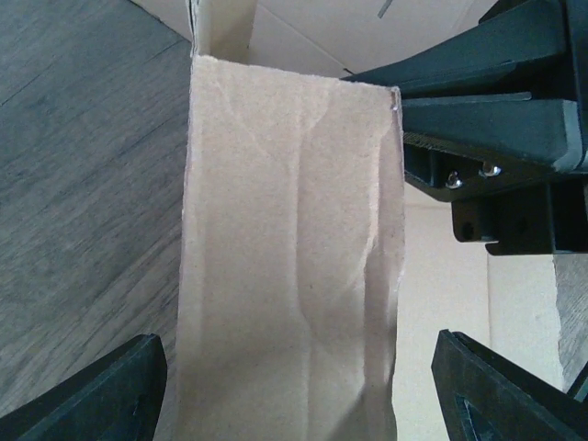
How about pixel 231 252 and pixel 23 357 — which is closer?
pixel 231 252

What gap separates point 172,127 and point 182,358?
0.220m

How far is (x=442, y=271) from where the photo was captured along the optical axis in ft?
0.988

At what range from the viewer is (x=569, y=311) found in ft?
1.066

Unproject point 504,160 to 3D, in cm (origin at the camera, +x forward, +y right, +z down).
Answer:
(10.8, 6.3, -1.9)

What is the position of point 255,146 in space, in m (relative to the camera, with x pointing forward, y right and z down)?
(0.093, -0.011, -0.020)

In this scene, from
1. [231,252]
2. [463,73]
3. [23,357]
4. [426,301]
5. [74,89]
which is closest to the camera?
[231,252]

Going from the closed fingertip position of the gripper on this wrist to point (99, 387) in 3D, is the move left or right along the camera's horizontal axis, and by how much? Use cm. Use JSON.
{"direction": "left", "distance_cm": 3.7}

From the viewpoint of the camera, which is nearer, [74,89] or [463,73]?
[463,73]

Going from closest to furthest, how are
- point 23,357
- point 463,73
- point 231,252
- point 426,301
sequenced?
point 231,252 → point 463,73 → point 23,357 → point 426,301

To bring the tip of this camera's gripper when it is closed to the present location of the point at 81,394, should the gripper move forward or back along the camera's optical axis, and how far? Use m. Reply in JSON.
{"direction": "back", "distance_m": 0.031}

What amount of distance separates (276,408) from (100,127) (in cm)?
24.4

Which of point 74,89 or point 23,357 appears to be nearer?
point 23,357

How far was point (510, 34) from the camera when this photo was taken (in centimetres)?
10.7

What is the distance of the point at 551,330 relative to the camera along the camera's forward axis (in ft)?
1.043

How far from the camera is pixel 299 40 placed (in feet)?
0.964

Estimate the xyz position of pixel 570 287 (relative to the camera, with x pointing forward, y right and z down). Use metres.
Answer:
(0.328, 0.251, 0.059)

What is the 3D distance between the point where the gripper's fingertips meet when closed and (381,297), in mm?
27

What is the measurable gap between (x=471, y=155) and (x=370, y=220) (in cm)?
4.3

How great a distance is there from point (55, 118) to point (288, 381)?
258 millimetres

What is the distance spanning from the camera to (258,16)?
0.945ft

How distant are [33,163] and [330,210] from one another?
243 millimetres

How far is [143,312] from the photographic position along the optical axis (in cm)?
24.9

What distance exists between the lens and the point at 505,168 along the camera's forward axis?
0.374ft

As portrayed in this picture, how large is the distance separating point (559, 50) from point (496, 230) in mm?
71

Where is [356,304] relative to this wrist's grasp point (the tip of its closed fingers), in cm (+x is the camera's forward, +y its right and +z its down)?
(0.0, 1.5, -1.3)

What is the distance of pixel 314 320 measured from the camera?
0.093 meters
